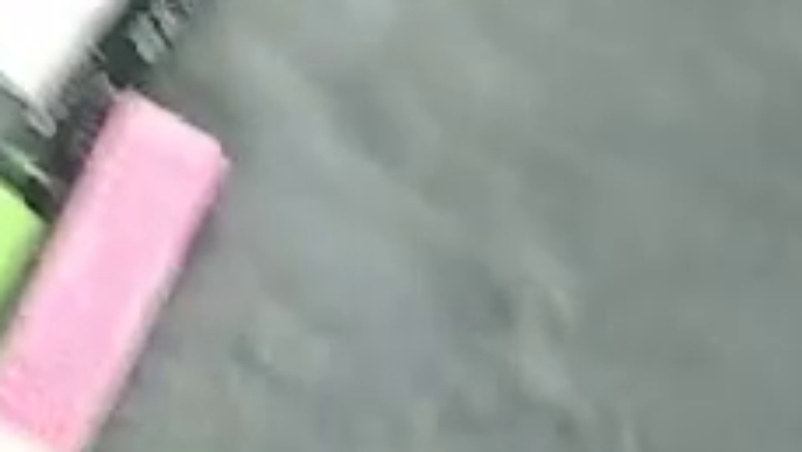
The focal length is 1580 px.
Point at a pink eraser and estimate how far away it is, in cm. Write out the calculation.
Position in the image: (155, 173)
Opposite edges: (36, 280), (149, 335)
Size in the image = √((149 − 36)² + (335 − 280)²) = 126 px
Real size ≈ 1.8 cm
Distance = focal length × real size / size in the image = 1580 × 1.8 / 126 = 22.6 cm
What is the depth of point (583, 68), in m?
0.248
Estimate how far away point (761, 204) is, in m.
0.252
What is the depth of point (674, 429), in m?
0.250
